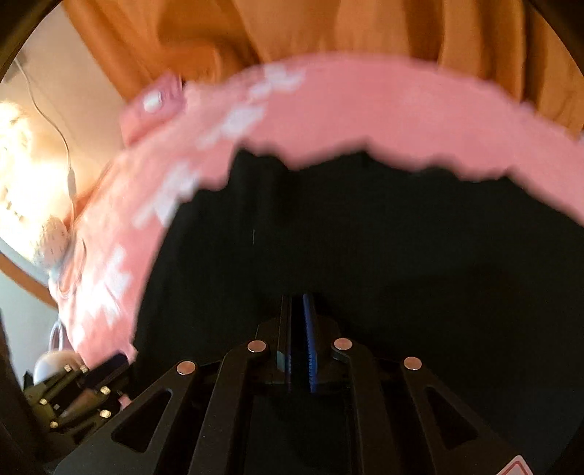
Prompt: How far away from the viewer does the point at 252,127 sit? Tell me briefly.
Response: Around 28.1 centimeters.

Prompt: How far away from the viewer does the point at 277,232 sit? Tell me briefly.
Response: Around 15.9 centimeters.

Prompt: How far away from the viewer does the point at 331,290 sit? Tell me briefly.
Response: Around 13.4 centimeters.

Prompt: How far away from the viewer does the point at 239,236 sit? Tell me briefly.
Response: Around 16.7 centimeters.

